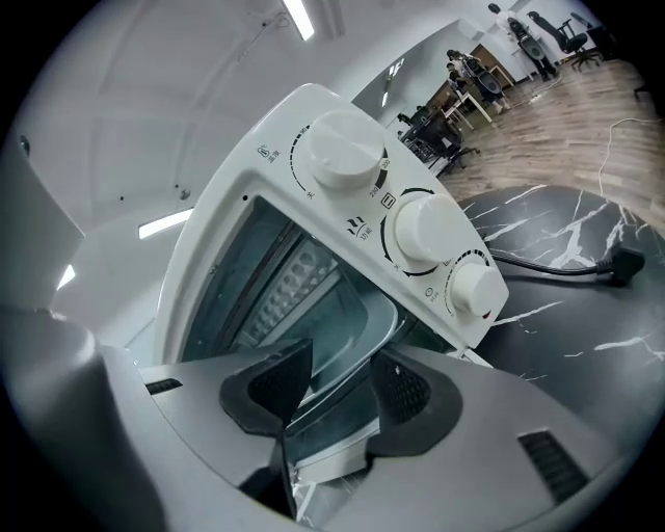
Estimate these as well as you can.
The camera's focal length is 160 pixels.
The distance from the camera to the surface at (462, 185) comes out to 1.57 m.
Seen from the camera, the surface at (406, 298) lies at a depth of 0.09 m.
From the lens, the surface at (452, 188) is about 1.75 m away.
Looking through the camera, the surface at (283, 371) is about 0.07 m away.
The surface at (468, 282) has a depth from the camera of 0.08 m.
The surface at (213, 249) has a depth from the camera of 0.08 m.
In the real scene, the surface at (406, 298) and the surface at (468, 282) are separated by 0.04 m, point to point.
